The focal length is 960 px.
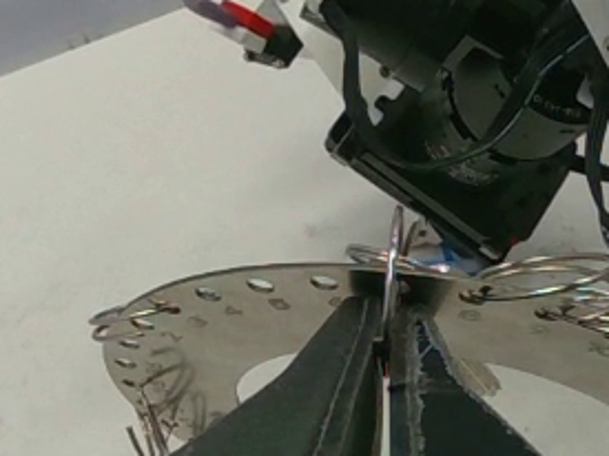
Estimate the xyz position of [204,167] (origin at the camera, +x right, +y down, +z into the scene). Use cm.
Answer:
(-5.9, -3.8, 60.6)

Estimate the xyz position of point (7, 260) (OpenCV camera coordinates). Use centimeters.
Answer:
(-16.9, 1.8, 58.0)

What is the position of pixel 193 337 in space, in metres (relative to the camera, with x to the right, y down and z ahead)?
(-0.019, 0.019, 0.173)

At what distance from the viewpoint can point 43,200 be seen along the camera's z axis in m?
0.609

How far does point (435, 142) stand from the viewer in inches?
15.80

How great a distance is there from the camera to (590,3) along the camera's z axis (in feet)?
0.938

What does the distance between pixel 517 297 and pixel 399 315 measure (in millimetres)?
21

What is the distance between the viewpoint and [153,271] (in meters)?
0.553

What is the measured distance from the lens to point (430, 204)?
1.383 ft

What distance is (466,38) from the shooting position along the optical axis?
0.328 metres

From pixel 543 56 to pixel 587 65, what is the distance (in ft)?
0.050

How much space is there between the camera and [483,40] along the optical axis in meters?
0.328

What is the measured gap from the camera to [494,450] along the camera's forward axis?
0.280 feet

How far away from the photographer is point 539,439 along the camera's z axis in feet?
1.433

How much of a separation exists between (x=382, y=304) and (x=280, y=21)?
0.292m
